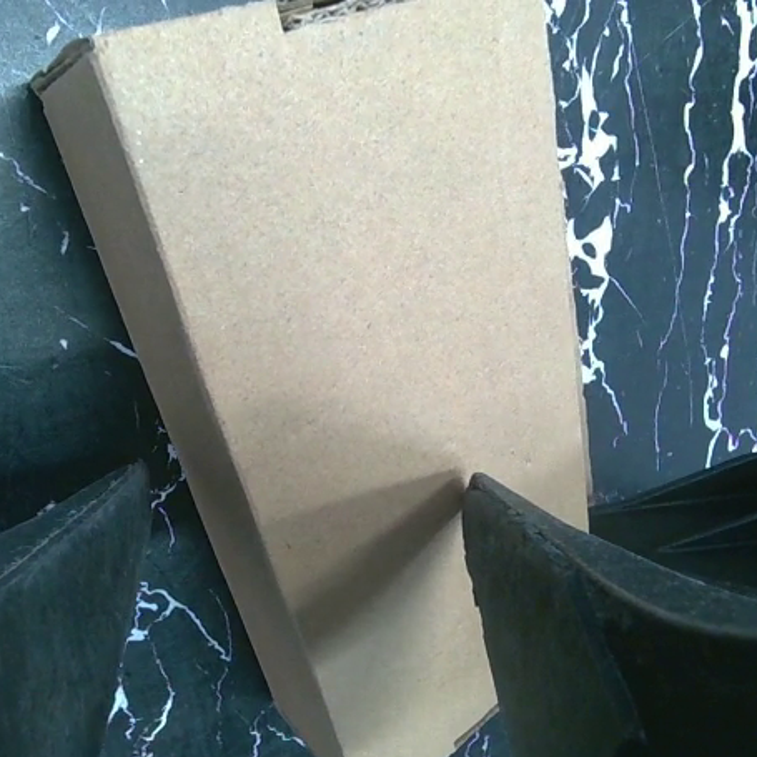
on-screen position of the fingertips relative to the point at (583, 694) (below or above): Above.
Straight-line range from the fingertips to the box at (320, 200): 6.6cm.
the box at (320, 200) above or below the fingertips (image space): Above.
